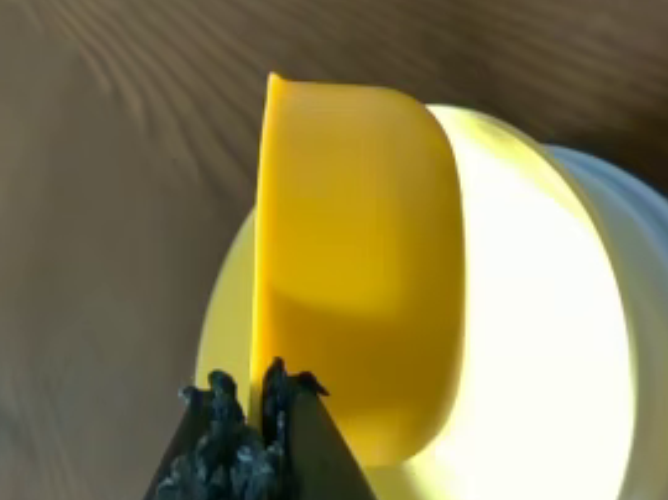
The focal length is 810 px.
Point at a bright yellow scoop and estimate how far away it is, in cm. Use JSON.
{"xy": [362, 204], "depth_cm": 11.5}
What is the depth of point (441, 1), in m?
0.31
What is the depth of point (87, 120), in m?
0.53
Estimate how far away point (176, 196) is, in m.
0.41
